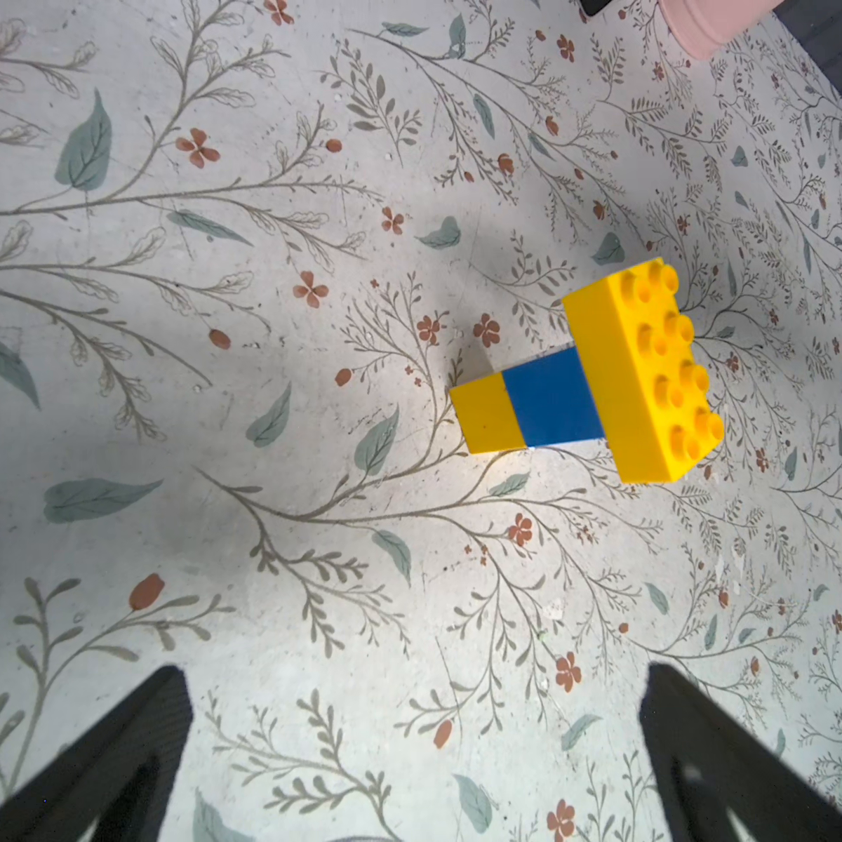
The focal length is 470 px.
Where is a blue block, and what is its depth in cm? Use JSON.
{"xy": [546, 384], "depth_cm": 17.3}
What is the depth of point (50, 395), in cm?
14.7
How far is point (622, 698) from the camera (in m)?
0.260
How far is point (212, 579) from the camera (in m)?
0.164
